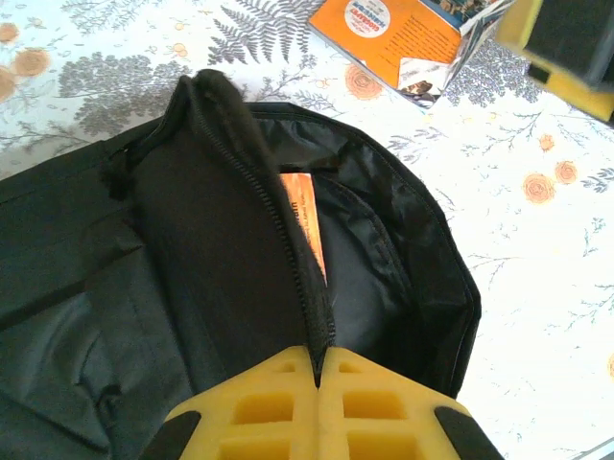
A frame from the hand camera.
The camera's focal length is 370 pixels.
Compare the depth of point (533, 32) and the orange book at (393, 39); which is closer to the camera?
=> Point (533, 32).
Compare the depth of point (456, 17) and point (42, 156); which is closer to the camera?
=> Point (42, 156).
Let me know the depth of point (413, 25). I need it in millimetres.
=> 403mm.
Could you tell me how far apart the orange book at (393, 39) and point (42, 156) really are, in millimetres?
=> 372mm.
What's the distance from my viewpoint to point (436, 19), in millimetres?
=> 406mm.
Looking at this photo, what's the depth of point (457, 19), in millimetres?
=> 408mm.
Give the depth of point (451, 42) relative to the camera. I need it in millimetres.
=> 403mm.
